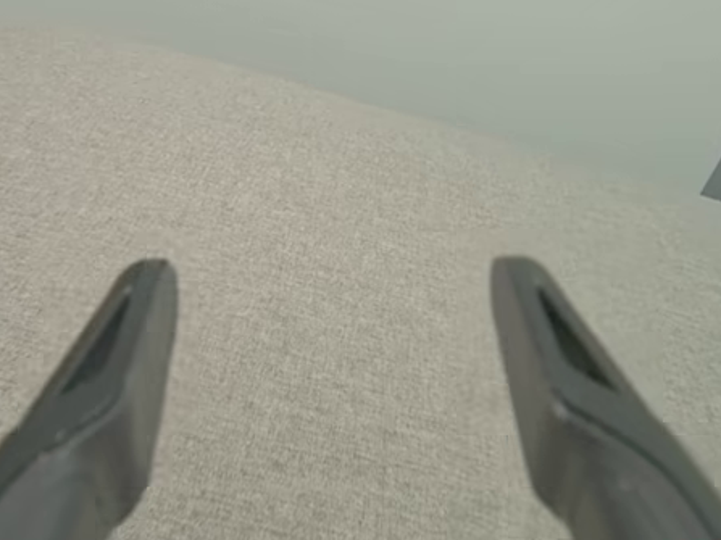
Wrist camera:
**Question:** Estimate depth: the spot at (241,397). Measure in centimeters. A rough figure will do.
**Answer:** 26

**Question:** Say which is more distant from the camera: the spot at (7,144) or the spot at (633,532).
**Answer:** spot at (7,144)

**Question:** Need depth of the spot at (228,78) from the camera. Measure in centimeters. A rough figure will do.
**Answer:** 48

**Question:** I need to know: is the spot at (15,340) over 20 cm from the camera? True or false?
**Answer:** true

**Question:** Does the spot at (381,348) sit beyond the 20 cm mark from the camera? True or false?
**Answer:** true

